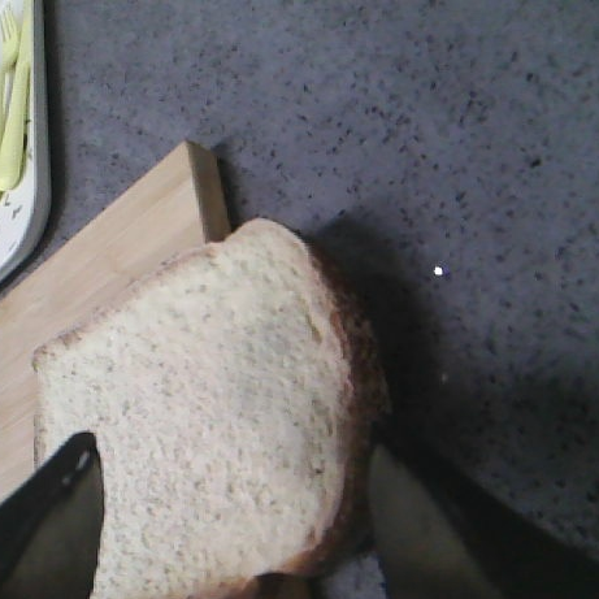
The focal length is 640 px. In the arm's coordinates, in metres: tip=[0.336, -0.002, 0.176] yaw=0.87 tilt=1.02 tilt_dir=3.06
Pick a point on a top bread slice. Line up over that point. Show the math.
Top bread slice: pixel (226, 389)
Going straight down, the gripper lands at: (366, 488)
Error right in the picture ~ -0.041 m
Error up in the picture ~ 0.031 m
Picture right, in the arm's axes = (cos(yaw), sin(yaw)) = (cos(0.87), sin(0.87)) = (0.645, 0.764)
Picture up, in the arm's axes = (-sin(yaw), cos(yaw)) = (-0.764, 0.645)
Move = error right * picture right + error up * picture up = -0.041 * (0.645, 0.764) + 0.031 * (-0.764, 0.645) = (-0.050, -0.011) m
New position = tip + move = (0.336, -0.002) + (-0.050, -0.011) = (0.286, -0.013) m
Length of the move = sqrt((-0.050)**2 + (-0.011)**2) = 0.051 m
Lined up already (within 0.02 m)? 0.051 >= 0.02, so no
